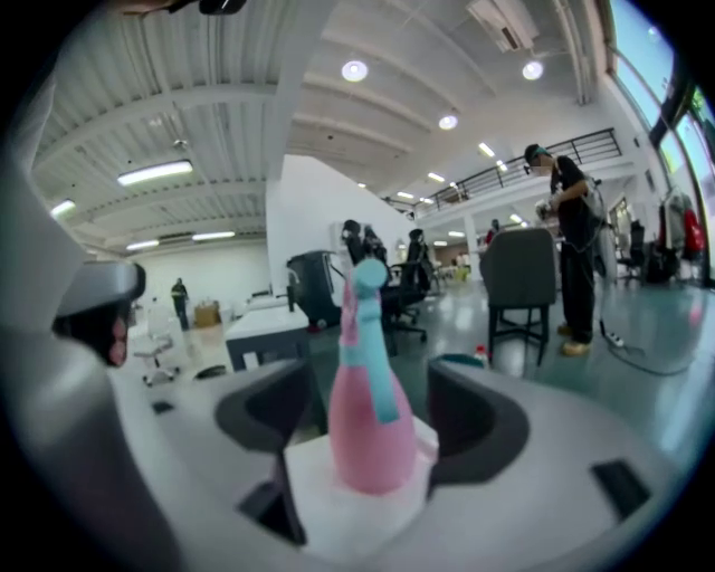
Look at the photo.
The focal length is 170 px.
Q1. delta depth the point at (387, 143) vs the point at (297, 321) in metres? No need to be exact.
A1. 4.4 meters

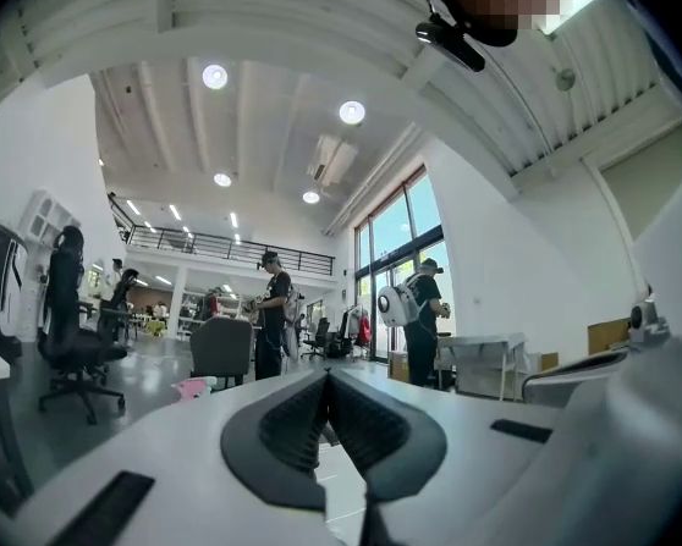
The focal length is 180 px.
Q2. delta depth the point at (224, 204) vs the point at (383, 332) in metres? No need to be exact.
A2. 1.0 meters

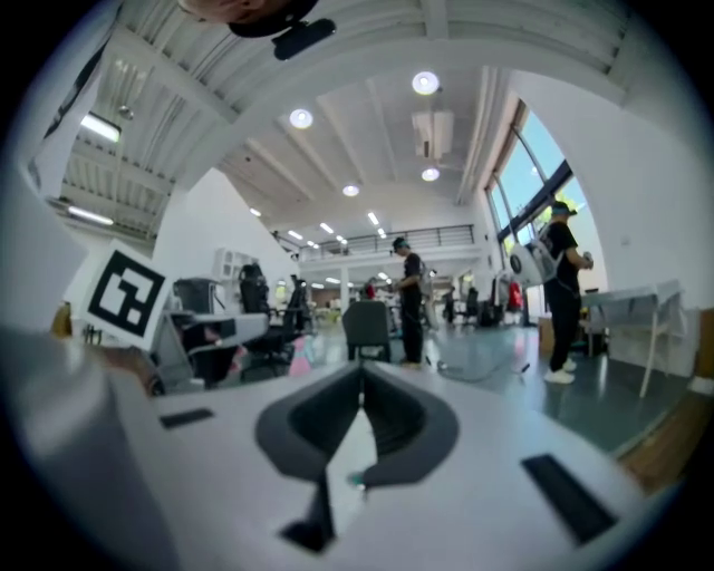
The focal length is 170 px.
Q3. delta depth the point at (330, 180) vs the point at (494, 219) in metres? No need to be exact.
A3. 1.9 meters

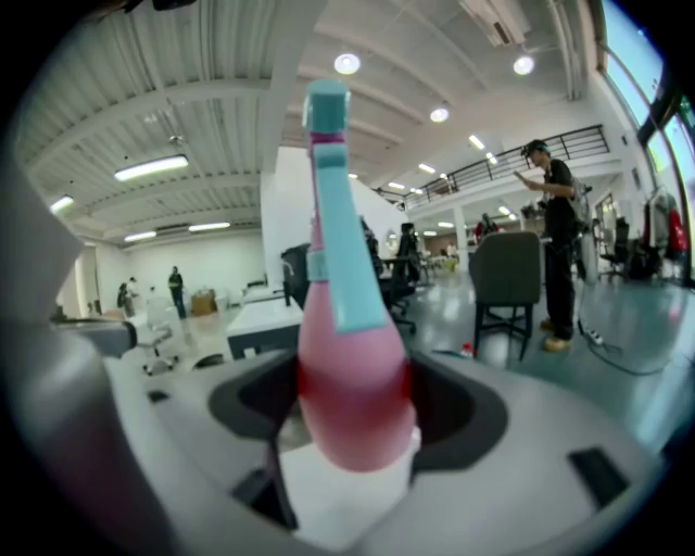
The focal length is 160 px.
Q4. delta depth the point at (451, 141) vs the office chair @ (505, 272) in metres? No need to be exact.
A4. 3.4 meters

